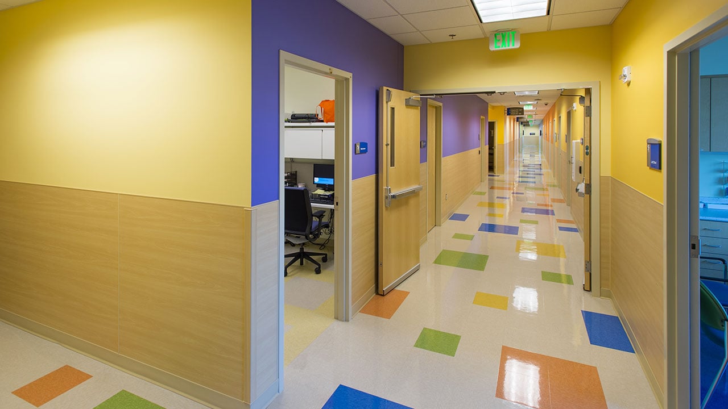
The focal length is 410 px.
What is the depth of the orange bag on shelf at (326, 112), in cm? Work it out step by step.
Edge pixels: (326, 99), (326, 122)
Real size ≈ 30.1 cm
Size in pixels = 122 - 99 = 23 px
Depth = focal length * real size / size in pixels = 410 * 30.1 / 23 = 536.6 cm
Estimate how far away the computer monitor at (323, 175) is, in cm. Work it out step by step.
Edge pixels: (325, 164), (325, 190)
Real size ≈ 36.5 cm
Size in pixels = 190 - 164 = 26 px
Depth = focal length * real size / size in pixels = 410 * 36.5 / 26 = 575.6 cm
